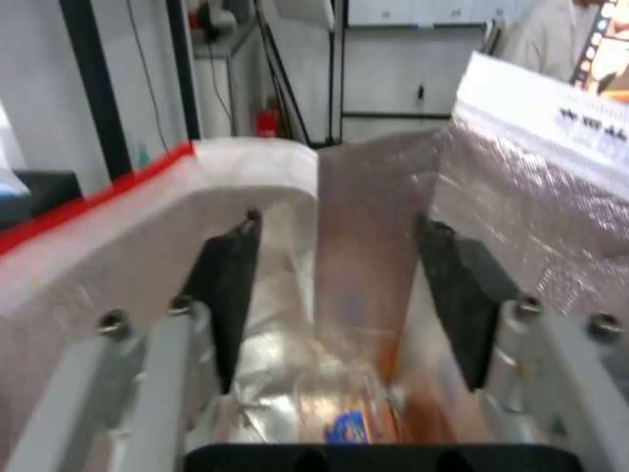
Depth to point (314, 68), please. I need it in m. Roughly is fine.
around 2.77m
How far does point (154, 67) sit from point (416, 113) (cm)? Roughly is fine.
around 247cm
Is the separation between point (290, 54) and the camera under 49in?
no
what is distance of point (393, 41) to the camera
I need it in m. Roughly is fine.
around 2.73m
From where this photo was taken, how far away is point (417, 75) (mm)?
around 2860mm
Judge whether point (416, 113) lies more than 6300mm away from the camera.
no
